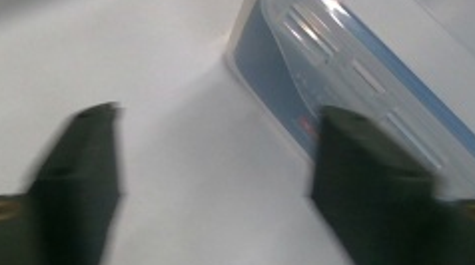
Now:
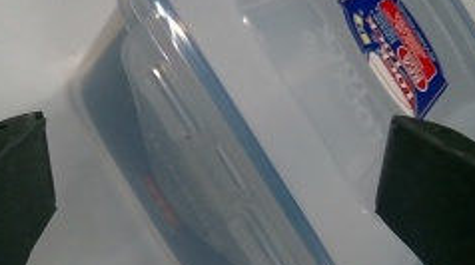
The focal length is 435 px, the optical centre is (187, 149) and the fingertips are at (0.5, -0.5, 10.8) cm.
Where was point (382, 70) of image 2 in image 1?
out of view
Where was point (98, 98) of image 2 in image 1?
[250, 63]
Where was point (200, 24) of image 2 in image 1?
out of view
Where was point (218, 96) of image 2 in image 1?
[348, 19]
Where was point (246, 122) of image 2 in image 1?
[376, 37]
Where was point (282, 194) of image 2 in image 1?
[425, 94]
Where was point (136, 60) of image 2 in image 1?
[273, 8]
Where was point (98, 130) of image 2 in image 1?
[253, 91]
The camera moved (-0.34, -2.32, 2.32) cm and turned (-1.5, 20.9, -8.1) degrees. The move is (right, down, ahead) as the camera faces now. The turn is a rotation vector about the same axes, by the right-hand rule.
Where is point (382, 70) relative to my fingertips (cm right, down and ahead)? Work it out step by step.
Match in image 1: out of view, so can't triangulate
Estimated depth ≈ 15.0 cm
Right of the camera = (x - centre x) × depth / focal length = (382 - 187) × 15.0 / 435 = 6.7 cm
Down from the camera = (y - centre y) × depth / focal length = (70 - 149) × 15.0 / 435 = -2.7 cm
From the fingertips = (right, down, depth) - fingertips = (6.7, -2.7, 15.0) - (0.5, -0.5, 10.8) = (6.2, -2.2, 4.2) cm
Between the fingers? no
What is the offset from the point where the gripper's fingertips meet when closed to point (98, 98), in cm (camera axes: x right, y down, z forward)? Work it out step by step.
Match in image 1: (250, 63)
Lens distortion: small
With the camera's turn undone = (250, 63) rotated by (1.5, -20.9, 8.1) degrees = (102, 49)
Parallax in y = 49 - 98 = -49 px
Pixels from centre = 49 - 149 = -100 px
Depth = (focal length × move down - pixels from centre × move ahead) / parallax = (435 × (-2.32) - (-100) × 2.32) / (-49) = (-1009.2 - (-232)) / (-49) = -777.2 / (-49) = 15.9 cm
Right of the camera = (x - centre x) × depth / focal length = (98 - 187) × 15.9 / 435 = -3.3 cm
Down from the camera = (y - centre y) × depth / focal length = (98 - 149) × 15.9 / 435 = -1.9 cm
From the fingertips = (right, down, depth) - fingertips = (-3.3, -1.9, 15.9) - (0.5, -0.5, 10.8) = (-3.8, -1.4, 5.1) cm
Between the fingers? no
